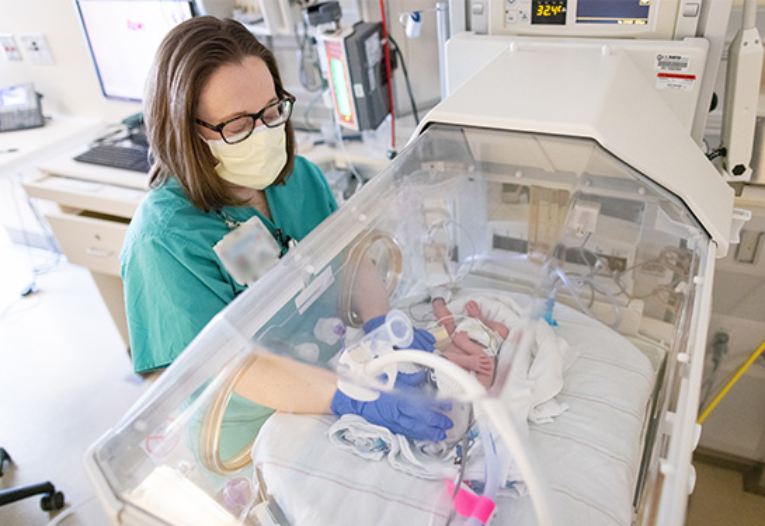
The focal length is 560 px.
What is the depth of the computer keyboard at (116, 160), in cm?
229.5
